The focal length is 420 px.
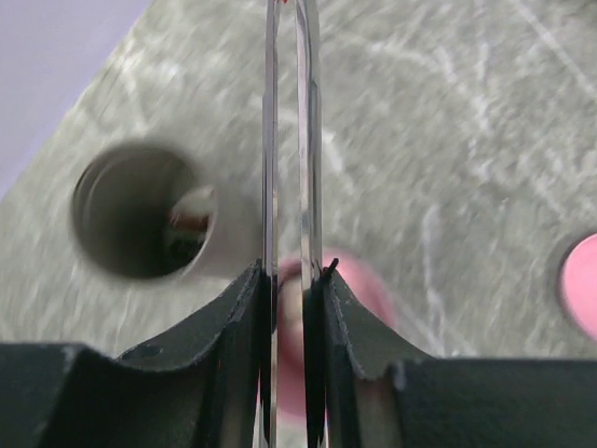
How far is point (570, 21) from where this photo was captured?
0.43 m

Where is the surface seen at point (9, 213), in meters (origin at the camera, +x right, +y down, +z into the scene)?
(-0.316, -0.012, 0.469)

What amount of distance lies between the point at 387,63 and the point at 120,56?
0.980ft

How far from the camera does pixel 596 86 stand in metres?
0.42

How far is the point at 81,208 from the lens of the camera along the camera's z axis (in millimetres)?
301

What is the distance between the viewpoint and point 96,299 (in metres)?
0.44

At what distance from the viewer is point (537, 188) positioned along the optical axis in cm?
40.9

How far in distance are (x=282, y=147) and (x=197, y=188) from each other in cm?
9.8

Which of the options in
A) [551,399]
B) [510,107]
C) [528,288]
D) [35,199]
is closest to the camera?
[551,399]

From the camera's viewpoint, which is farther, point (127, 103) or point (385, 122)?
point (127, 103)

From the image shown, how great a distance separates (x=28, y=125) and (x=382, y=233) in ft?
1.28

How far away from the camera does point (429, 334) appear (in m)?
0.40

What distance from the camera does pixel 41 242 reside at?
459 millimetres

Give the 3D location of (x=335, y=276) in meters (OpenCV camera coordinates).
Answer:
(0.012, 0.016, 0.131)

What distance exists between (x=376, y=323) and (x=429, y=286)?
334 mm

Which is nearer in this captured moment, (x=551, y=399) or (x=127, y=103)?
(x=551, y=399)

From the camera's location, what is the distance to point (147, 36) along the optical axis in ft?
1.58

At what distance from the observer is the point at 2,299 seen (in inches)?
17.91

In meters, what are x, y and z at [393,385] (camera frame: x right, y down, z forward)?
(0.009, 0.015, 0.039)

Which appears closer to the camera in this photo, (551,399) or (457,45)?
(551,399)

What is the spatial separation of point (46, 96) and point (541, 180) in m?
0.52

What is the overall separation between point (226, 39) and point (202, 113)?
9.0cm

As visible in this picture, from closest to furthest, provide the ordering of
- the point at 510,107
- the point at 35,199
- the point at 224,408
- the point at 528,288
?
1. the point at 224,408
2. the point at 528,288
3. the point at 510,107
4. the point at 35,199
